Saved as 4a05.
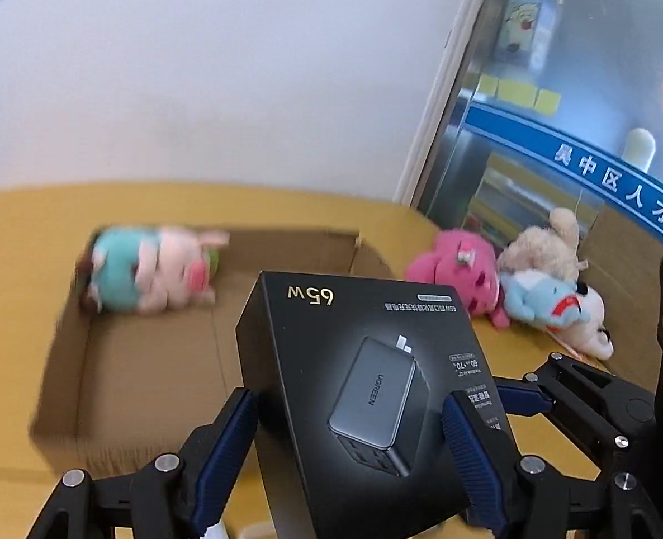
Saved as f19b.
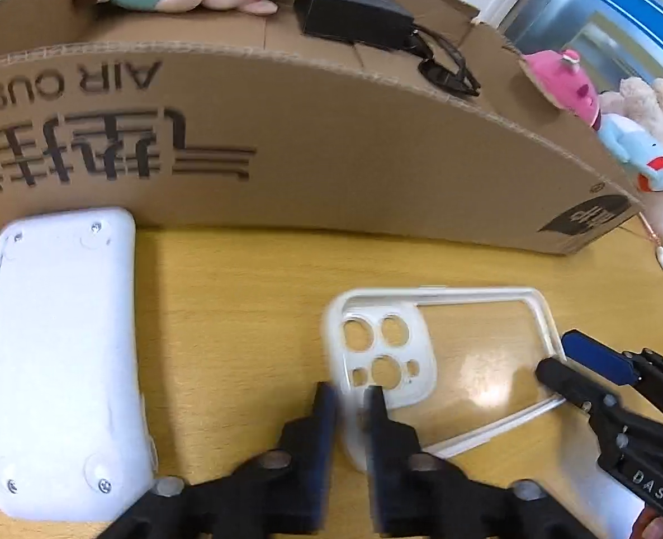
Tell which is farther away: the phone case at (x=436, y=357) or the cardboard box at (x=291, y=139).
The more distant is the phone case.
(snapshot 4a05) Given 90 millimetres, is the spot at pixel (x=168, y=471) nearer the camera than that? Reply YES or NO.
YES.
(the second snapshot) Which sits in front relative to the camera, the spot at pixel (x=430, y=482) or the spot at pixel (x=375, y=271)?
That's the spot at pixel (x=430, y=482).
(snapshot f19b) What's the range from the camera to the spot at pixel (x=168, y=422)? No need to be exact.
Depth: 101 millimetres.
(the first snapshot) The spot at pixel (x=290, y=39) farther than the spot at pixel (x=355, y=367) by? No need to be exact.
641 millimetres behind.
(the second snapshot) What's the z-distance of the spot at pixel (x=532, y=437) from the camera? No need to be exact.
It's about 145 millimetres away.
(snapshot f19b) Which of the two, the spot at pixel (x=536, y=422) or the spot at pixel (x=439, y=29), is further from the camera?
The spot at pixel (x=439, y=29), it's more distant.
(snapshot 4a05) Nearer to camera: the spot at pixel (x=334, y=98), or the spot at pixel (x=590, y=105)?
The spot at pixel (x=590, y=105) is closer to the camera.
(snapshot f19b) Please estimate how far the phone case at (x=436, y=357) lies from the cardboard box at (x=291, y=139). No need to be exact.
~112 millimetres
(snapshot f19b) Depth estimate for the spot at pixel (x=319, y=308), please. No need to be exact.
About 142 millimetres.
